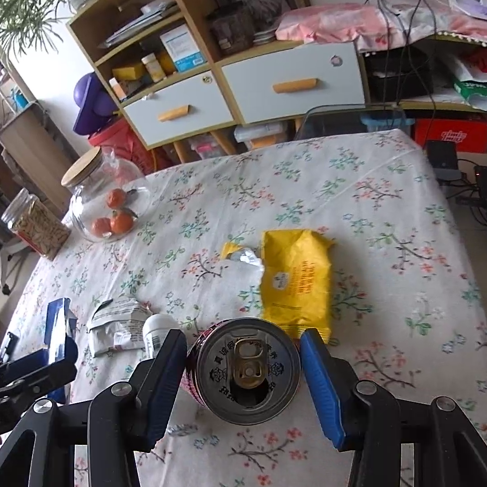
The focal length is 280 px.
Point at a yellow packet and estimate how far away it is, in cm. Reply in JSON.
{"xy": [296, 275], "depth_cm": 25.2}
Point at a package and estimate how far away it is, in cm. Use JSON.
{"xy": [178, 40], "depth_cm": 60.6}
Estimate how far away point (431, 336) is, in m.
0.182
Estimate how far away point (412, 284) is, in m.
0.214
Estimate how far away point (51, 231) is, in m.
0.484
